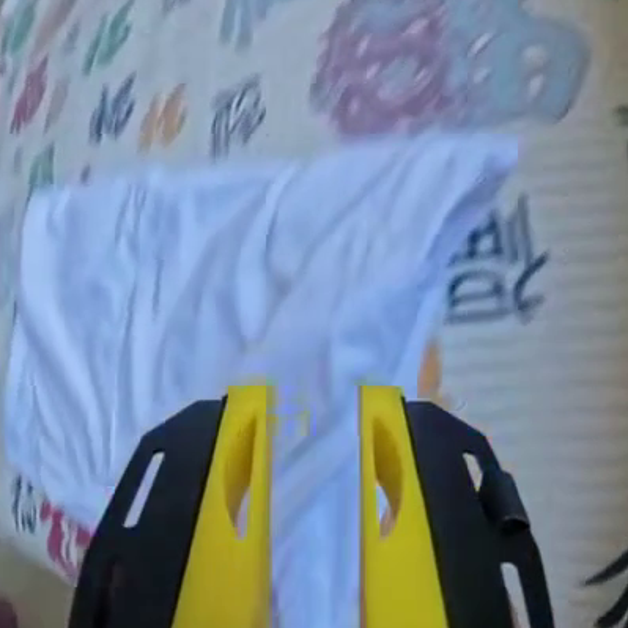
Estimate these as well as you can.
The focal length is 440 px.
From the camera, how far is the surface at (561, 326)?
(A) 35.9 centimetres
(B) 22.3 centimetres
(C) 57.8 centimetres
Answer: B
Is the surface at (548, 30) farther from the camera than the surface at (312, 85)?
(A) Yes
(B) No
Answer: B
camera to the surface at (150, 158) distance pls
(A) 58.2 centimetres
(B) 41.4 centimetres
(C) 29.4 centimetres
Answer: B
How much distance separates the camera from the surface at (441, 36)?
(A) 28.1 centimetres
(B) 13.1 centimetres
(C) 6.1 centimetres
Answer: A
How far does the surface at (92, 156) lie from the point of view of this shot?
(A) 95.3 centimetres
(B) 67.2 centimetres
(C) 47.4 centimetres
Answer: C
